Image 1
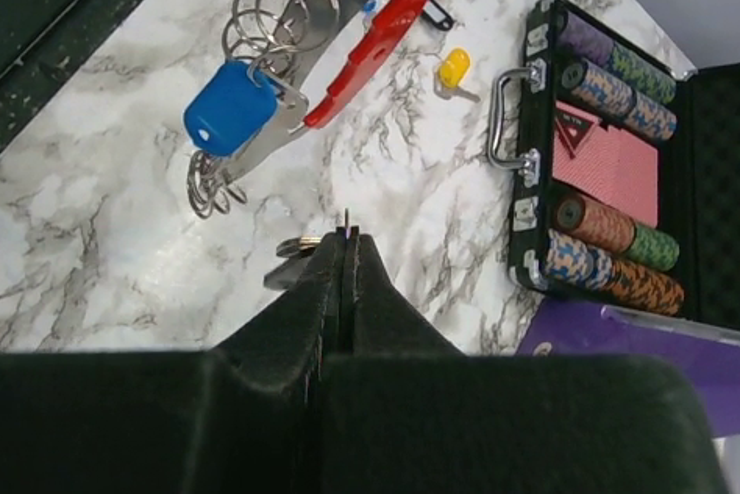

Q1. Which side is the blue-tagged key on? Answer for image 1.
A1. Left.

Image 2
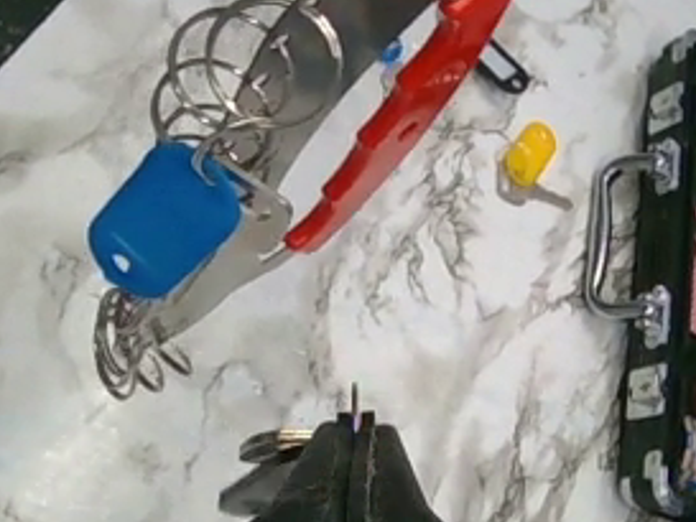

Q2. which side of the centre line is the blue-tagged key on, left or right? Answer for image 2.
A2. Left.

